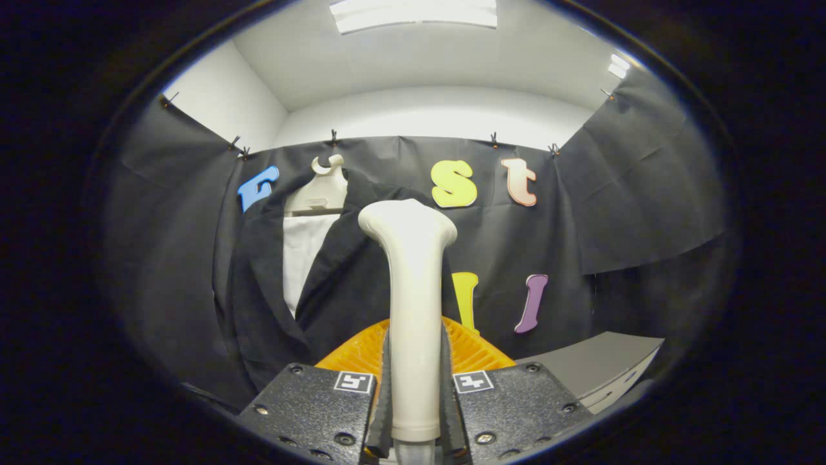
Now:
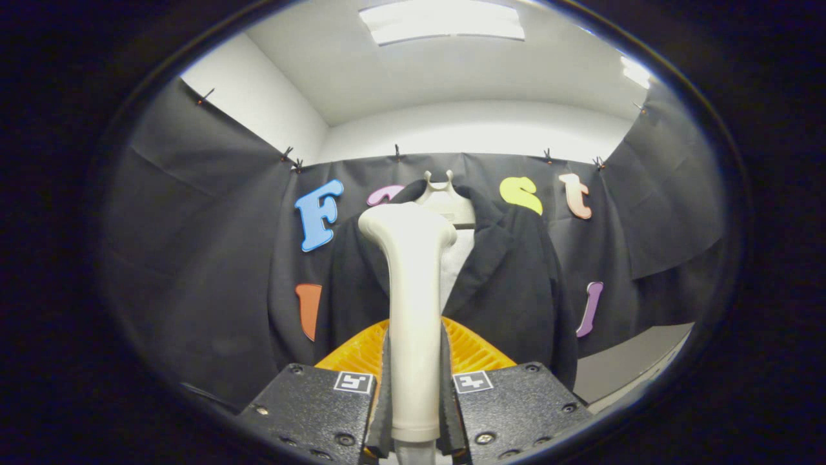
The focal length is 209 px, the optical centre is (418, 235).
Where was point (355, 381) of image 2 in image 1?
on the gripper
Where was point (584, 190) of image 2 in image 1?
[531, 176]
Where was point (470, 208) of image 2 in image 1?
[345, 192]
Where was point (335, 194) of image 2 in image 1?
[271, 179]
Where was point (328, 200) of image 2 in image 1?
[264, 186]
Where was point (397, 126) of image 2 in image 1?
[351, 112]
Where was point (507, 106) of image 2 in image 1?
[464, 91]
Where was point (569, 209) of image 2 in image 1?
[509, 195]
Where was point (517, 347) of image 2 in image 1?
hidden
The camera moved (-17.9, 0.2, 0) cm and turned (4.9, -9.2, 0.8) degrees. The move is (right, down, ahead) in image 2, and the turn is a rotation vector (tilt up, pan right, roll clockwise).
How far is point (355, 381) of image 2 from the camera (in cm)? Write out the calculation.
In image 1: it moves with the camera, so can't triangulate
Depth ≈ 5.8 cm
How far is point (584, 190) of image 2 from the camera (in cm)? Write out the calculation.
In image 1: (531, 176)
Lens distortion: too large to triangulate
Depth ≈ 79.1 cm
